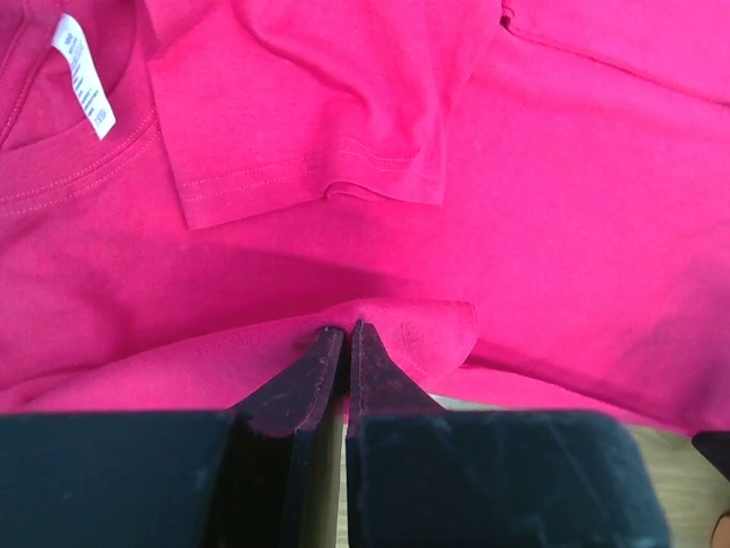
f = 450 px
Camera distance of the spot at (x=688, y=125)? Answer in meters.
I'd estimate 0.299 meters.
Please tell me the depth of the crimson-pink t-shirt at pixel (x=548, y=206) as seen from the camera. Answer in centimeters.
Roughly 28.1 centimeters.
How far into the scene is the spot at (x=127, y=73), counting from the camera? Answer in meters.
It's 0.197 meters away.
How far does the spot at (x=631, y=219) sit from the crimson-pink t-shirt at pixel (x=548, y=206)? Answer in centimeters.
Close to 7.1 centimeters.
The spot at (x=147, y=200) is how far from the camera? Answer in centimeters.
About 21.3 centimeters.
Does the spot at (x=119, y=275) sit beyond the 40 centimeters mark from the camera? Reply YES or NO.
NO
